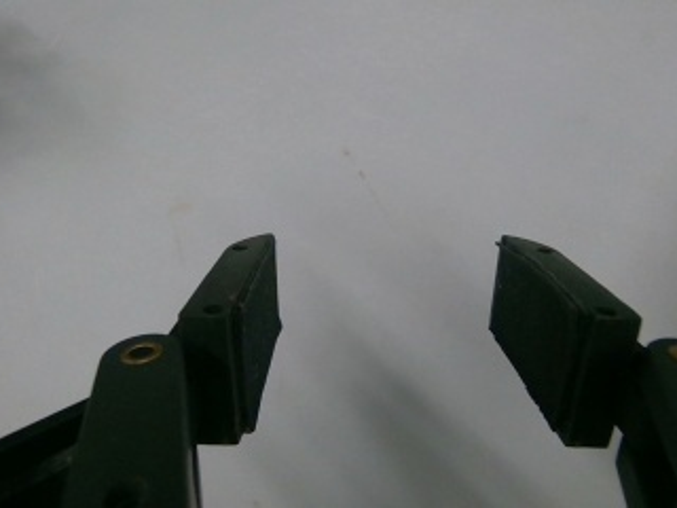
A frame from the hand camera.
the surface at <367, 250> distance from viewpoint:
17cm
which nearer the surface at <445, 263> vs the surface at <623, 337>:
the surface at <623, 337>
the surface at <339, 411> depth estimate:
14cm
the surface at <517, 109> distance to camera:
20cm
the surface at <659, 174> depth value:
17cm
